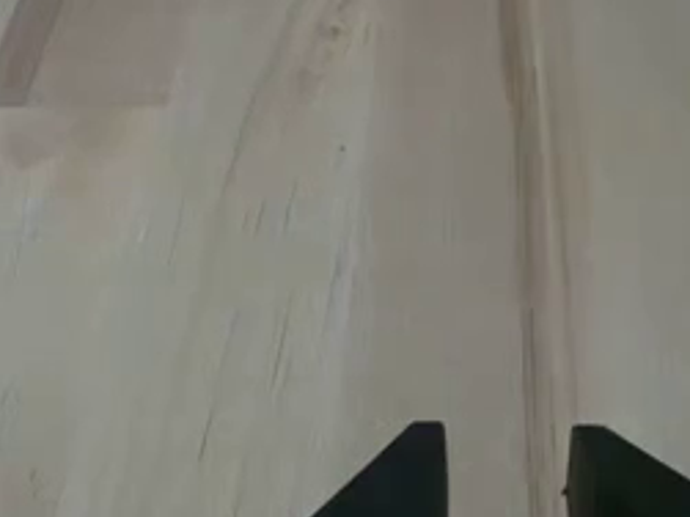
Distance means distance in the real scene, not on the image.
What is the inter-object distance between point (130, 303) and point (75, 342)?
1.2cm

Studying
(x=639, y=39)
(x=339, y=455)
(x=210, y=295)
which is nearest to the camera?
(x=339, y=455)

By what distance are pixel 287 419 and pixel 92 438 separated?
3.4 cm

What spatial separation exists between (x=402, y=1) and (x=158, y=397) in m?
0.111

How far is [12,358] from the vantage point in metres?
0.167

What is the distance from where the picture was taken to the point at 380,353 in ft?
0.521

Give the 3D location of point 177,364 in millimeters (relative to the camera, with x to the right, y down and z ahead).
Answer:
(-30, 19, 162)

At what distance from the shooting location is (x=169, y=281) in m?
0.173

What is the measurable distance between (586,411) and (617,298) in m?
0.024

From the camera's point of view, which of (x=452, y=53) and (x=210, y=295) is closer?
(x=210, y=295)

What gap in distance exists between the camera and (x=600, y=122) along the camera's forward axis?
18.4 cm

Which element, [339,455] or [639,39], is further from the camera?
[639,39]

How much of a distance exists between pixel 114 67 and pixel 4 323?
0.068m

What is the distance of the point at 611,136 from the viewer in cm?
18.2

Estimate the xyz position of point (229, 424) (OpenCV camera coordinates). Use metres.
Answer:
(-0.020, 0.029, 0.154)

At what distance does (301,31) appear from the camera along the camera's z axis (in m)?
0.210

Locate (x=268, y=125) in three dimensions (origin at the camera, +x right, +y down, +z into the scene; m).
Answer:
(-0.016, -0.028, 0.194)

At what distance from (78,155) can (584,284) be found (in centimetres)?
10.9

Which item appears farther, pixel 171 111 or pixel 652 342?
pixel 171 111

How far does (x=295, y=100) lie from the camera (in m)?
0.198

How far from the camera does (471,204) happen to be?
0.576 ft

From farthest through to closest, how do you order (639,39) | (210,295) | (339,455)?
(639,39), (210,295), (339,455)

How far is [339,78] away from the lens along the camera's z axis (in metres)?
0.200
